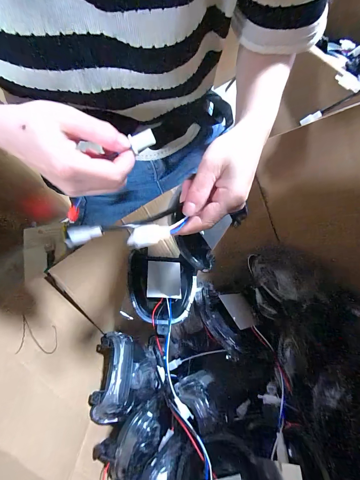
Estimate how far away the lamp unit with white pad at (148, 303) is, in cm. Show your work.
Opposite edges: (145, 249), (146, 322)
Real size ≈ 13.5 cm
Apparent size = √((146 - 145)² + (322 - 249)²) = 73 px
Focal length ≈ 230 px
Distance = focal length × real size / apparent size = 230 × 13.5 / 73 = 42.5 cm
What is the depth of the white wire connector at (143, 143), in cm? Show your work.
Opposite edges: (131, 146), (154, 136)
Real size ≈ 2.1 cm
Apparent size = √((154 - 131)² + (146 - 136)²) = 25 px
Distance = focal length × real size / apparent size = 230 × 2.1 / 25 = 19.3 cm
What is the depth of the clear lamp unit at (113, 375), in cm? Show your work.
Opposite edges: (112, 332), (109, 425)
Real size ≈ 16.0 cm
Apparent size = √((112 - 109)² + (425 - 332)²) = 93 px
Distance = focal length × real size / apparent size = 230 × 16.0 / 93 = 39.6 cm
